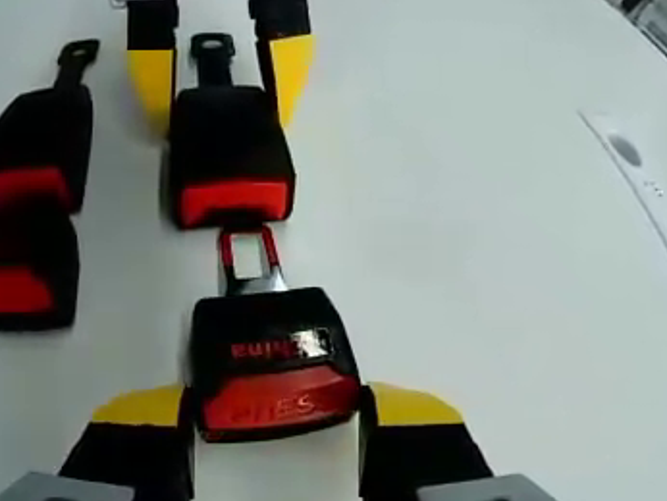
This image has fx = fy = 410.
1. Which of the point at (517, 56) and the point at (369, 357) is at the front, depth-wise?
The point at (369, 357).
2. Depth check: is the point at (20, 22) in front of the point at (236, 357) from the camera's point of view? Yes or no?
No.
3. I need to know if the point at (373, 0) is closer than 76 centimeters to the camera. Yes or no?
Yes.
